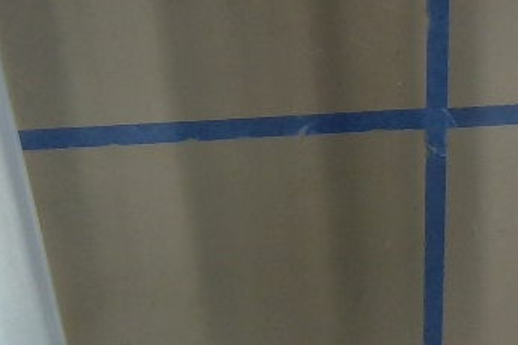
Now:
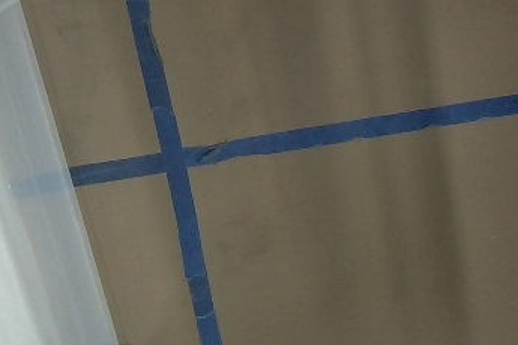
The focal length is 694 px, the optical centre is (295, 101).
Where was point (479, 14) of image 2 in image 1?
[239, 32]
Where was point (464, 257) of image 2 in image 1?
[223, 274]
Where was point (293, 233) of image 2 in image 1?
[46, 233]
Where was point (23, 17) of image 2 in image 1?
out of view
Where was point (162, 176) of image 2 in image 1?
out of view
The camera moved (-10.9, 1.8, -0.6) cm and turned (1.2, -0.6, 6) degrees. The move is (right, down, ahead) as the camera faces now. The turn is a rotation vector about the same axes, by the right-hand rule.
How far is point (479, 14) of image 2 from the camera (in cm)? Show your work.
In image 1: (239, 32)
Lens distortion: small
Corrected for the turn = (239, 32) rotated by (-1.2, 0.6, -6) degrees = (240, 53)
Parallax in x = 240 − 479 = -239 px
Pixels from centre = 240 − 295 = -55 px
Depth = (focal length × move right − pixels from centre × move ahead) / parallax = (694 × (-10.9) − (-55) × (-0.6)) / (-239) = (-7564.6 − 33) / (-239) = -7597.6 / (-239) = 31.8 cm
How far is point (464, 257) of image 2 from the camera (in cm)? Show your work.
In image 1: (223, 274)
Lens distortion: small
Corrected for the turn = (223, 274) rotated by (-1.2, 0.6, -6) degrees = (249, 296)
Parallax in x = 249 − 464 = -215 px
Pixels from centre = 249 − 295 = -46 px
Depth = (focal length × move right − pixels from centre × move ahead) / parallax = (694 × (-10.9) − (-46) × (-0.6)) / (-215) = (-7564.6 − 27.6) / (-215) = -7592.2 / (-215) = 35.3 cm
